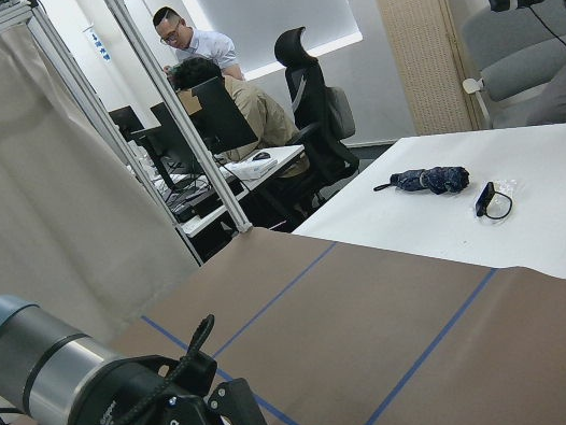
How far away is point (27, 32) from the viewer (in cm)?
162.4

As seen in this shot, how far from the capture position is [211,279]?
1305 mm

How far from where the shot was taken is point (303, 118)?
9.676 feet

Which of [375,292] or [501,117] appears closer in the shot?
[375,292]

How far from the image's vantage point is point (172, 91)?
1312 millimetres

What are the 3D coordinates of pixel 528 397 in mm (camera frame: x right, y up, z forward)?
(297, -224, 609)

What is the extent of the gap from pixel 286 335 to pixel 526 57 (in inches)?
78.18

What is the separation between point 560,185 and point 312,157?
1700 mm

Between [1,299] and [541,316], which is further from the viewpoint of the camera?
[541,316]

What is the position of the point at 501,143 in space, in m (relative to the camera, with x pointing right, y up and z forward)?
(0.613, 0.193, 1.412)

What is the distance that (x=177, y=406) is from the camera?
14.00 inches

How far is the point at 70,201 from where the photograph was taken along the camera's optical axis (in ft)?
5.74

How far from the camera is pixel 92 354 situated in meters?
0.40

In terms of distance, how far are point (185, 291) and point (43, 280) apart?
68.1 cm

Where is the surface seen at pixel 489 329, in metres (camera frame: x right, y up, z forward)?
(0.298, -0.170, 0.730)

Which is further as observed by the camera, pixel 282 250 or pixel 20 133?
pixel 20 133

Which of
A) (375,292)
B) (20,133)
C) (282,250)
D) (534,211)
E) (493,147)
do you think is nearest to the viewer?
(375,292)

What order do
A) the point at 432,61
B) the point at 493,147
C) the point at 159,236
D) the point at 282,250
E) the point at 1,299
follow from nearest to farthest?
the point at 1,299, the point at 282,250, the point at 493,147, the point at 159,236, the point at 432,61

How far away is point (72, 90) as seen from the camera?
1725 millimetres

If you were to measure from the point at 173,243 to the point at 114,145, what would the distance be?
0.44 m

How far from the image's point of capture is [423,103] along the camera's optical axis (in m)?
2.87

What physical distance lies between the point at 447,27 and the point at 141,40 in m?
1.84

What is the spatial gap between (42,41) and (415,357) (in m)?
1.58
